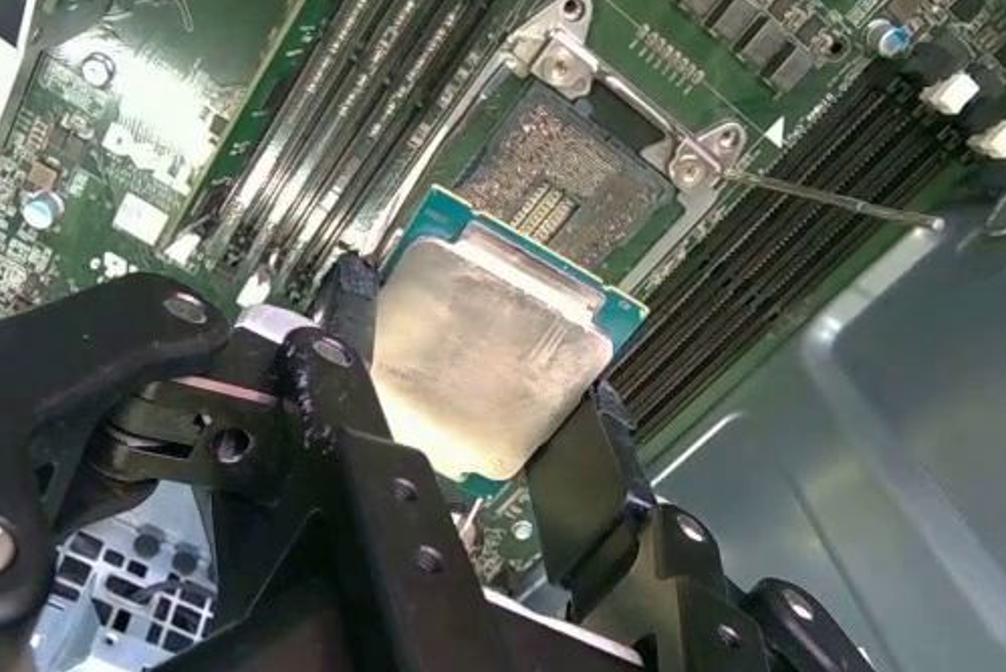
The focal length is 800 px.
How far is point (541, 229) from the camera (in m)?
0.23
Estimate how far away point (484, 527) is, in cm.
30.2
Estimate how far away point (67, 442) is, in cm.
8.5
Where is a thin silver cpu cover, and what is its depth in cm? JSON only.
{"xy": [488, 348], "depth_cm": 14.2}
